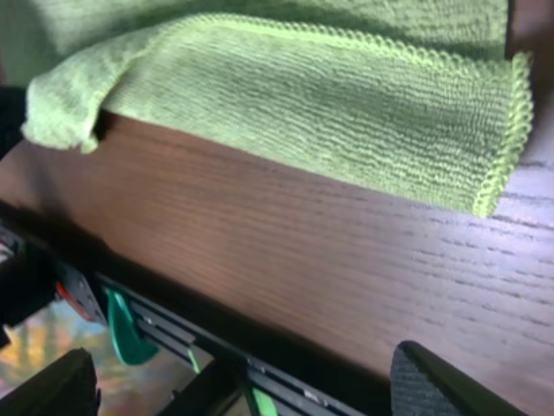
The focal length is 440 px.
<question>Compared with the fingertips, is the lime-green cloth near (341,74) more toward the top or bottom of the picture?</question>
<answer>top</answer>
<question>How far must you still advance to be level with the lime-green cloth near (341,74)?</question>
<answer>72 mm</answer>
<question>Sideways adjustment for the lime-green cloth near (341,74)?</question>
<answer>right 33 mm</answer>
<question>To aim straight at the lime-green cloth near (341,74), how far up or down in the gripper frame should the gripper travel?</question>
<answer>up 55 mm</answer>
